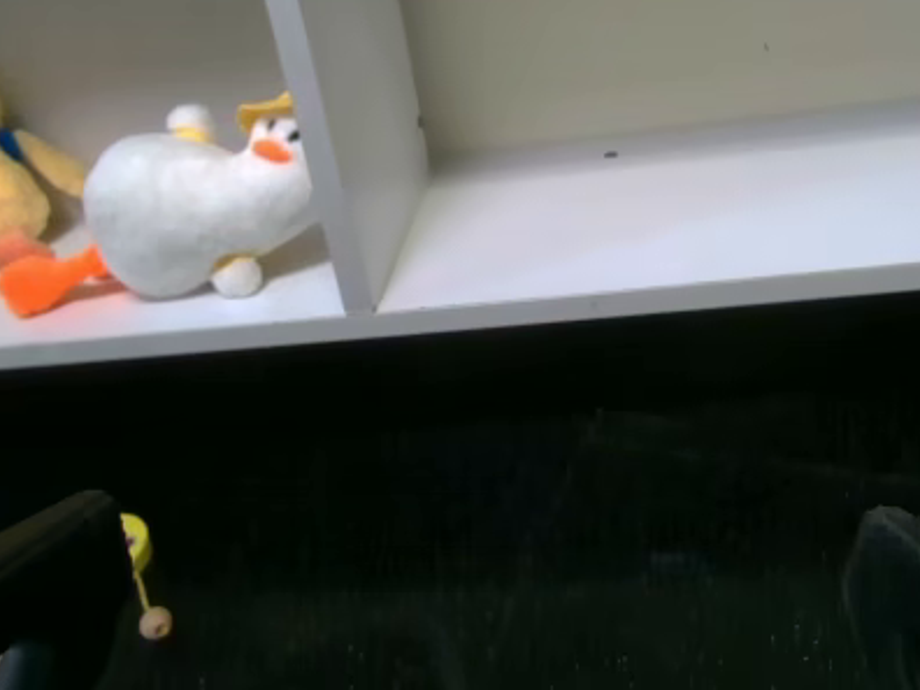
How much more must the gripper move forward for its fingers to be level with the white divider seen at <331, 75>?
a. 10.3 centimeters
b. 22.0 centimeters
-> b
Lateral offset direction of the white divider seen at <331, 75> relative to the TCP: left or right?
a. left
b. right
-> a
Vertical offset of the white divider seen at <331, 75> w.r.t. gripper axis, tool frame.
-> 0.4 centimeters up
